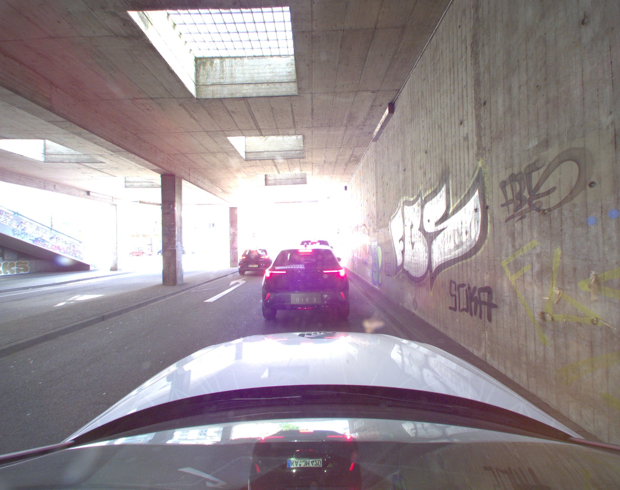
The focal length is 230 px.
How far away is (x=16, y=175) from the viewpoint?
10361 millimetres

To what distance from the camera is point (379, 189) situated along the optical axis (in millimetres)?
6981

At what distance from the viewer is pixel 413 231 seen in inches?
187

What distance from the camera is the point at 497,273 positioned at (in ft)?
8.46

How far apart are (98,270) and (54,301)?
11.6 metres

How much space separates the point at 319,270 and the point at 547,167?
3.32m

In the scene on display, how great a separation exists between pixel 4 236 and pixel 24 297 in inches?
296

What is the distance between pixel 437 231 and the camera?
12.3 feet

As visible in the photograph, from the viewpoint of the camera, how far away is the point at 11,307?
6.24 metres

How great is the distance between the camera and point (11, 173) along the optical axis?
33.6 ft

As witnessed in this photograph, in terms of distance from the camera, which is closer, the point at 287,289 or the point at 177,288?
the point at 287,289

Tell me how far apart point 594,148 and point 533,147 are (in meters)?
0.48

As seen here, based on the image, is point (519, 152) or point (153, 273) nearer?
point (519, 152)

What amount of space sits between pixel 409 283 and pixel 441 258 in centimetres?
143

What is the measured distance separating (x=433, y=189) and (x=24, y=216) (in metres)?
21.4

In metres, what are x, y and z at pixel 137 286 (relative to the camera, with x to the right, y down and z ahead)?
(-6.97, 1.65, 9.14)

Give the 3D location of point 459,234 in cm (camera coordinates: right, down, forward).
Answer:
(203, -13, 324)

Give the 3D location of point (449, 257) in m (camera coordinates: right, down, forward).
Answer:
(2.04, 0.21, 3.49)

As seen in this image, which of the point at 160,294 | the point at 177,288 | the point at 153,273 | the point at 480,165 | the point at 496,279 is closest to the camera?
the point at 496,279

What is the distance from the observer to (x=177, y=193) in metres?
8.76

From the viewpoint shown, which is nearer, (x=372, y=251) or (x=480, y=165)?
(x=480, y=165)

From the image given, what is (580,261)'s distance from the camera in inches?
70.3

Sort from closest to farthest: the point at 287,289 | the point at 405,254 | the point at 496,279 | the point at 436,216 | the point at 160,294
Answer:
the point at 496,279 → the point at 436,216 → the point at 287,289 → the point at 405,254 → the point at 160,294
